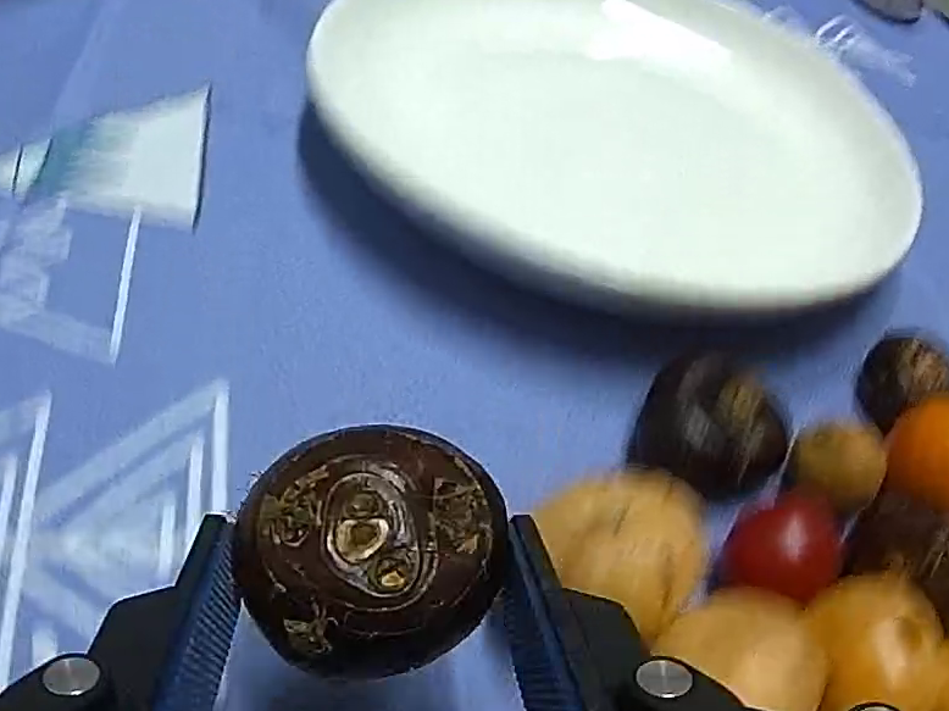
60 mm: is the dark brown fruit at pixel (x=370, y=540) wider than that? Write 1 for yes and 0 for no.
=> 0
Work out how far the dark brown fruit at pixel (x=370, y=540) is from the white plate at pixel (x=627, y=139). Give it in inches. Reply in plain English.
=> The distance of the dark brown fruit at pixel (x=370, y=540) from the white plate at pixel (x=627, y=139) is about 9.5 in.
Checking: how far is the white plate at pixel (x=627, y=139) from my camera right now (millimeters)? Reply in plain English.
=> The white plate at pixel (x=627, y=139) has a depth from the camera of 291 mm.
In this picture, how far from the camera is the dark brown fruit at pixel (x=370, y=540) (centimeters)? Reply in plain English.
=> The camera is separated from the dark brown fruit at pixel (x=370, y=540) by 10.7 cm.
